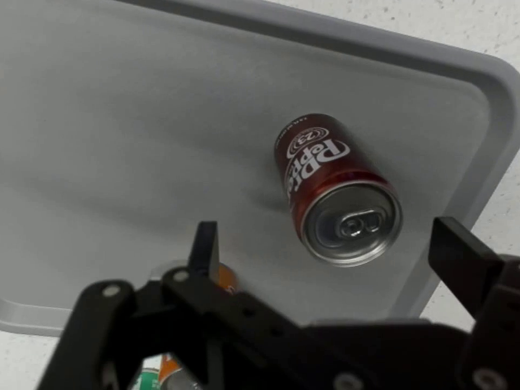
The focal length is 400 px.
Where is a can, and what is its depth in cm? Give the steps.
Position in the image: (344, 203)
Opposite edges: (293, 221), (370, 161)
Apparent size = √((370 − 293)² + (221 − 161)²) = 98 px
Physical size ≈ 5.3 cm
Distance = focal length × physical size / apparent size = 400 × 5.3 / 98 = 21.6 cm
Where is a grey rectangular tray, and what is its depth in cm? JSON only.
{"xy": [103, 109], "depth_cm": 27.2}
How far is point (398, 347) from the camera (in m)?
0.087
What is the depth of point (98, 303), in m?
0.100
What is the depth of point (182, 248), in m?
0.335
